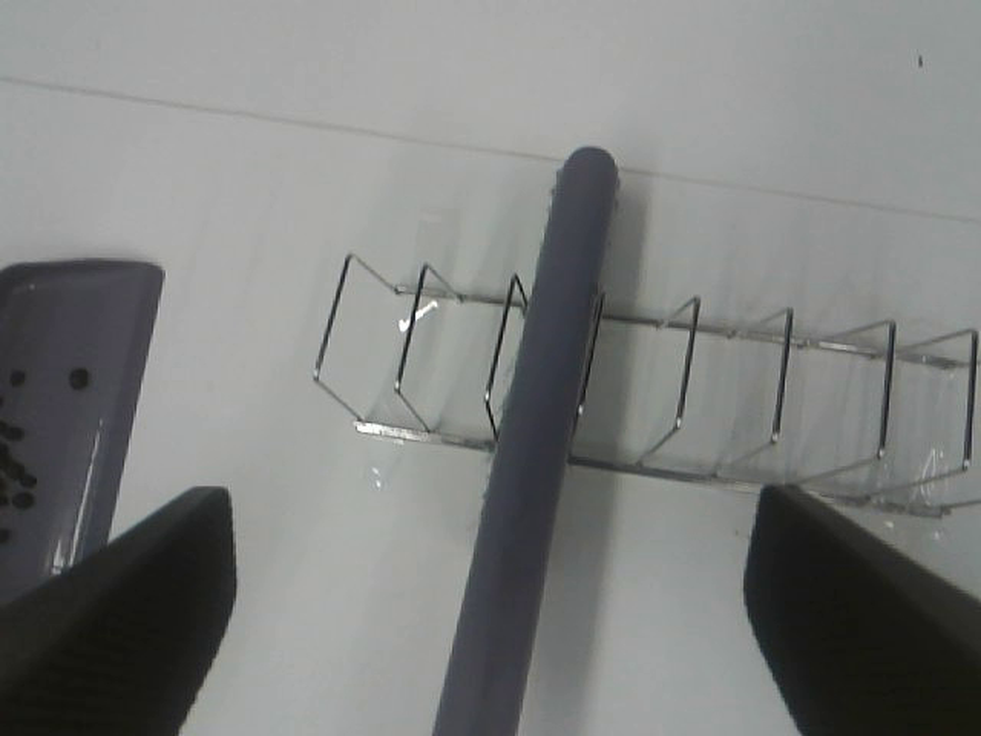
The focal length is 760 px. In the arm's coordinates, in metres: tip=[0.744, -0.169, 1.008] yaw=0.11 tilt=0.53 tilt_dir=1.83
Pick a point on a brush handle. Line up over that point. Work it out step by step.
Brush handle: at (538, 462)
Where the gripper would land: (522, 494)
Offset right in the image ≈ 0.008 m
Offset up in the image ≈ 0.013 m
Image right, in the arm's axes = (cos(yaw), sin(yaw)) = (cos(0.11), sin(0.11)) = (0.994, 0.110)
Image up, in the arm's axes = (-sin(yaw), cos(yaw)) = (-0.110, 0.994)
Move = offset right × image right + offset up × image up = 0.008 × (0.994, 0.110) + 0.013 × (-0.110, 0.994) = (0.007, 0.014) m
New position = tip + move = (0.744, -0.169) + (0.007, 0.014) = (0.751, -0.155) m
Length of the move = √(0.007² + 0.014²) = 0.016 m
Lined up before the move (within 0.02 m)? 0.016 < 0.02, so yes
